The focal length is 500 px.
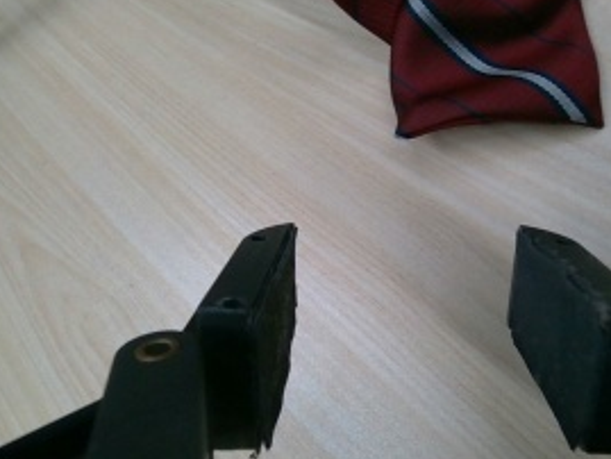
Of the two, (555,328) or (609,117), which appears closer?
(555,328)

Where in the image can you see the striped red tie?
(478, 30)

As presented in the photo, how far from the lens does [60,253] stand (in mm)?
218

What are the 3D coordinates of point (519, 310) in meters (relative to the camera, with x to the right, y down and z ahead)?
(0.043, 0.016, 0.095)

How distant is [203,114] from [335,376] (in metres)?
0.114

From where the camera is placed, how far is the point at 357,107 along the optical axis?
17.1cm

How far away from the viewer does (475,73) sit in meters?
0.145

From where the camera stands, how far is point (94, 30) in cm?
24.2

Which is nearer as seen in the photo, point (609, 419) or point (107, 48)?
point (609, 419)

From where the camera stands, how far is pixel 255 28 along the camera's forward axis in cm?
20.0

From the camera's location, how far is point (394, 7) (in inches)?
5.89

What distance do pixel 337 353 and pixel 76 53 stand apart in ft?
0.630

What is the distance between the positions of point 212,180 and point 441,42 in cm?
9.7

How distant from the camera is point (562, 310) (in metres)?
0.077

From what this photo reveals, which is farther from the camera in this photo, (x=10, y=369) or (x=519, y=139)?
(x=10, y=369)

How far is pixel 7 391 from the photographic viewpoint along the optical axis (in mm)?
213

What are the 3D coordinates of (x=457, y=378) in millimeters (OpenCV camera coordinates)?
(44, 43, 138)

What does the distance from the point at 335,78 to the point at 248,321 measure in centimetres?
12.9
